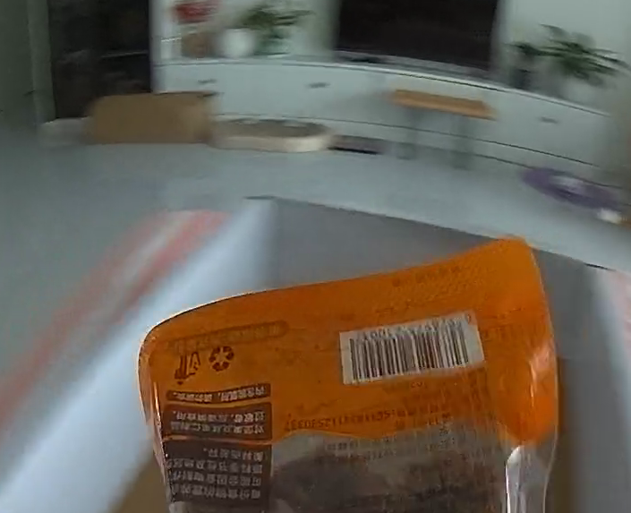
- In this picture, how far from the camera is the open white-walled box at pixel (595, 440) (feet)? Answer in JSON.
- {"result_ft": 1}
- What's the distance to the dark television at pixel (418, 20) from the camera position (feet)? Answer in JSON.
- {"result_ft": 9}
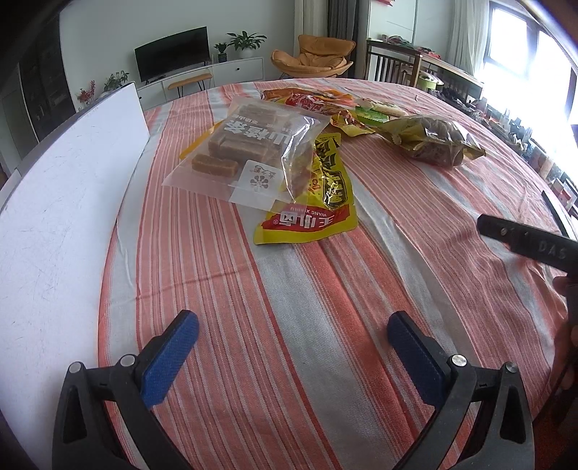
- In this picture, how far from the camera is the green packet at pixel (372, 116) (feet)? Answer in JSON.
- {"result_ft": 1}
- What's the distance to the orange chair at pixel (313, 62) from the camera position (feet)? Answer in JSON.
- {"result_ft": 5}
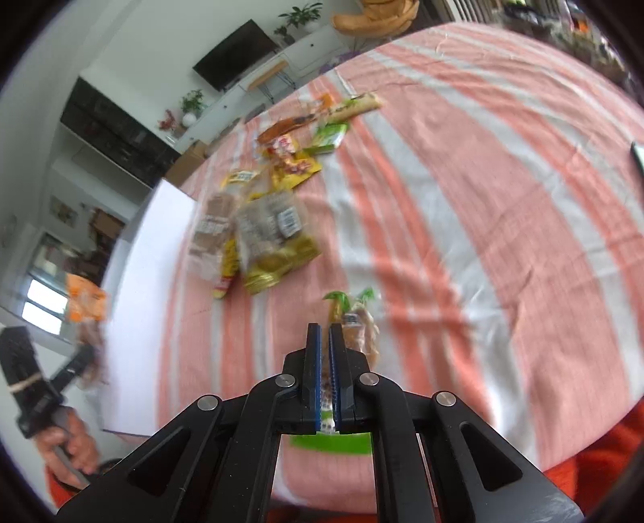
- In this picture, how far from the camera is the long bar at pixel (358, 107) (feet)? Answer in JSON.
- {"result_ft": 1}
- What's the distance to the green pack at pixel (330, 137) from the camera position (feet)? Answer in JSON.
- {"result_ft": 1}
